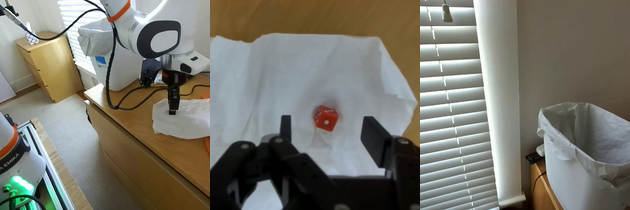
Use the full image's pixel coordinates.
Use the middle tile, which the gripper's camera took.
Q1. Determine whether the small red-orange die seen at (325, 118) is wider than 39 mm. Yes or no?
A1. no

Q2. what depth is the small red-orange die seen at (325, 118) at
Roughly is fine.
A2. 175 mm

